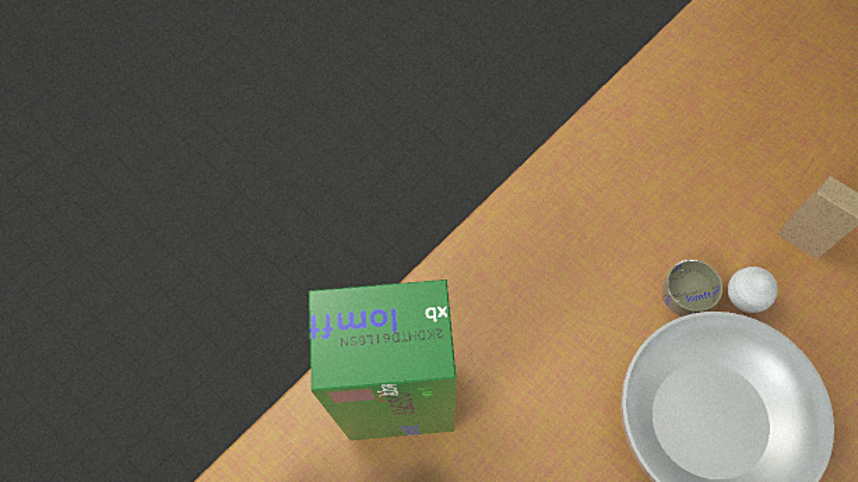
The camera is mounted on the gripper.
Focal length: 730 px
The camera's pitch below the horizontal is 65 degrees.
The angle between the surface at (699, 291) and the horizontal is 0 degrees.
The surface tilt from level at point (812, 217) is 90 degrees.
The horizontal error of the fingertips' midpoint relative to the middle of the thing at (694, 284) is 23 cm.
